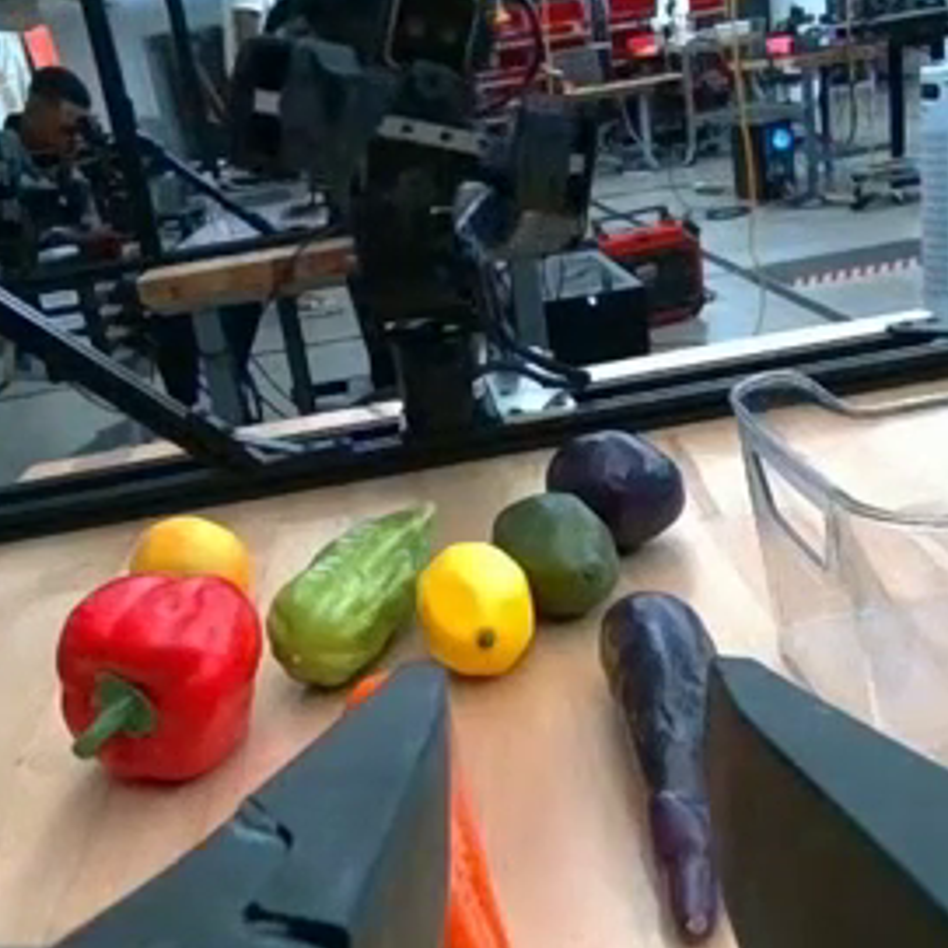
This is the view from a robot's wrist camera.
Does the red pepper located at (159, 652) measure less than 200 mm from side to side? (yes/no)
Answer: Yes.
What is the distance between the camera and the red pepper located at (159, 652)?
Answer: 416 mm.
